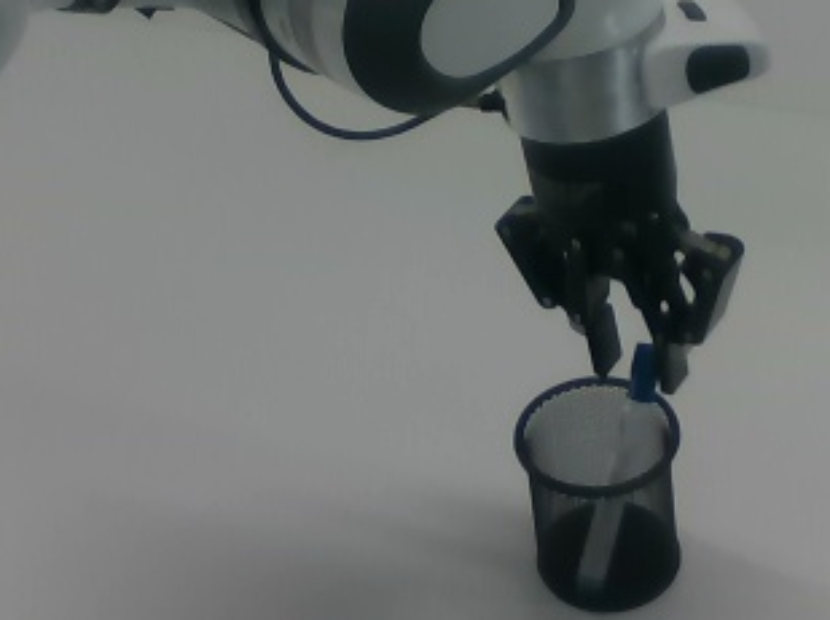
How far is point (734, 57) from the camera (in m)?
0.77
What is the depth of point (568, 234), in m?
0.84
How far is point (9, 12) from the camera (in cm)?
57.3
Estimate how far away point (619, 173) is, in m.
0.79
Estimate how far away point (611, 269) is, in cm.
84.8
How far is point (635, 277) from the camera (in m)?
0.83
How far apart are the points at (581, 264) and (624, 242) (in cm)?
3.2
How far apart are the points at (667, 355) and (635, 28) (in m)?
0.20
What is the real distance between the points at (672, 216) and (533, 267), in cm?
9.6
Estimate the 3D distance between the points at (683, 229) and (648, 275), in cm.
3.1
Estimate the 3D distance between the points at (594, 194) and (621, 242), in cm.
4.7
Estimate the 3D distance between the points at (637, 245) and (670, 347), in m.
0.07
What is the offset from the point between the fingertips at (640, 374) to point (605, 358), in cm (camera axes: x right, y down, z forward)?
-1.9, -0.9, 0.2
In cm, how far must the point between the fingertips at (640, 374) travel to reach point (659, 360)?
3.5
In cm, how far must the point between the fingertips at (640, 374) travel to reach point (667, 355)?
3.6
